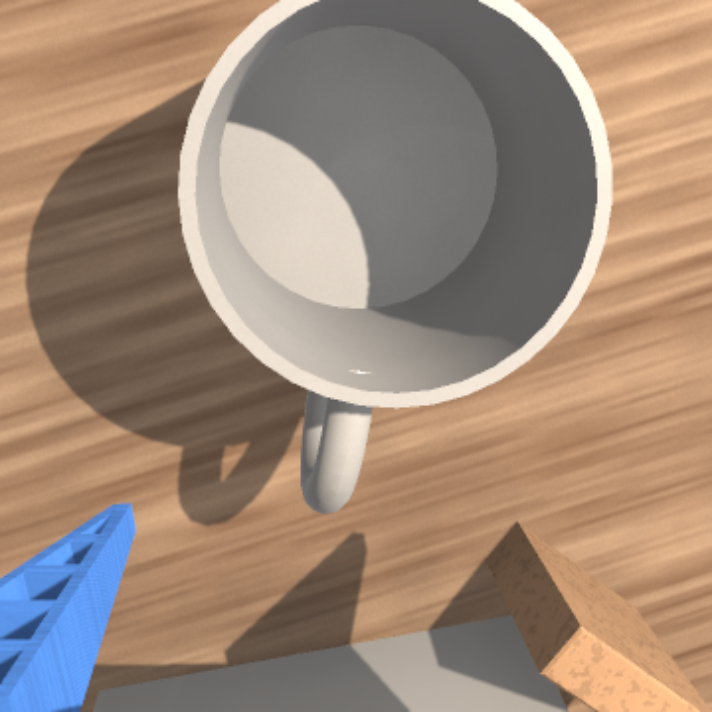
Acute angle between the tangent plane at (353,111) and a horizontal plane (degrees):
0
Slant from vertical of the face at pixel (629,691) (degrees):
90
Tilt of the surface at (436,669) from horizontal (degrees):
90
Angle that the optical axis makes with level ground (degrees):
75
